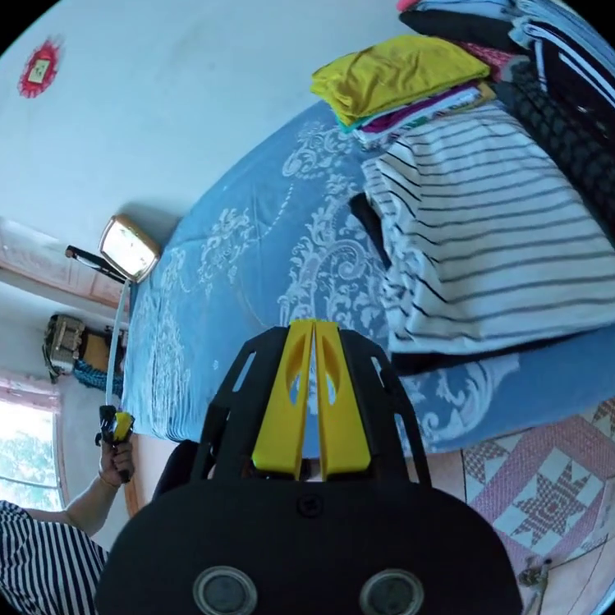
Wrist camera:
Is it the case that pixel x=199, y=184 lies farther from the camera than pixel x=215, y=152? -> yep
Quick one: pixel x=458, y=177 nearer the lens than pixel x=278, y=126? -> yep
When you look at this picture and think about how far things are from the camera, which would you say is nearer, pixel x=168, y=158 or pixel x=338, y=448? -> pixel x=338, y=448
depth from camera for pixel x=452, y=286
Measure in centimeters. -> 24.2
